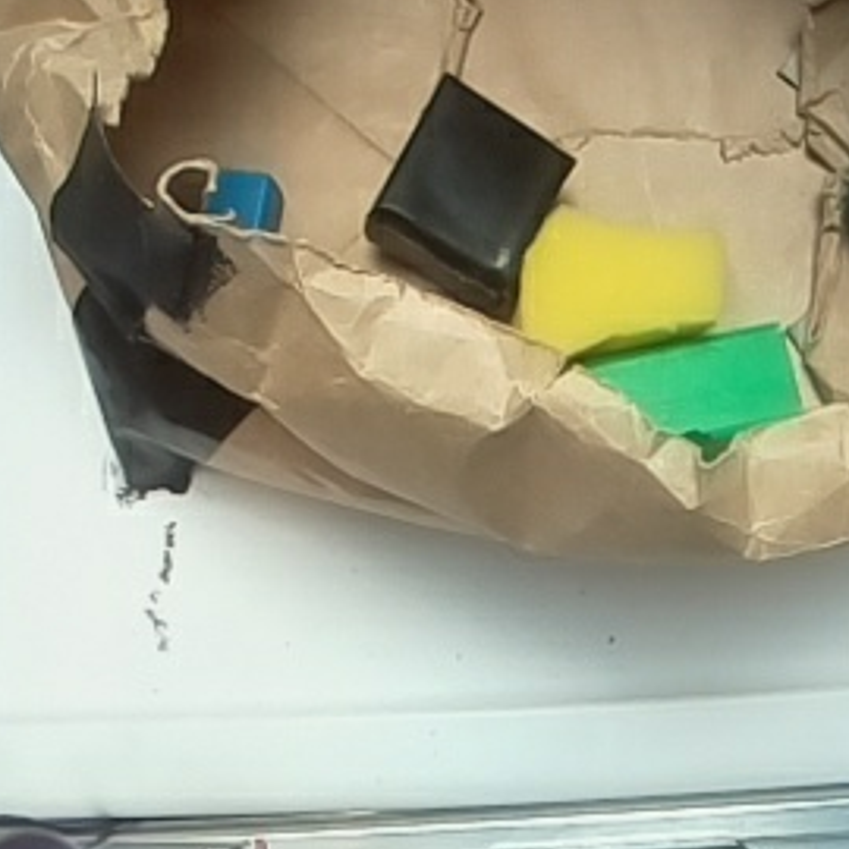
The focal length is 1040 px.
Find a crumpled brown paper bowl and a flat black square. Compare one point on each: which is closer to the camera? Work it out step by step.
Crumpled brown paper bowl: at (476, 407), depth ≈ 17.6 cm
Flat black square: at (466, 190), depth ≈ 26.5 cm
Compare the depths: 17.6 < 26.5
Closer: crumpled brown paper bowl
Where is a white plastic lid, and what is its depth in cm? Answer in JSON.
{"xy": [567, 646], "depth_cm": 27.8}
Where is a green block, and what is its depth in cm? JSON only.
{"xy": [721, 378], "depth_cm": 27.1}
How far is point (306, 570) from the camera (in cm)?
28.1
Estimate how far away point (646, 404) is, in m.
0.268
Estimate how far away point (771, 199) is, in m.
0.290
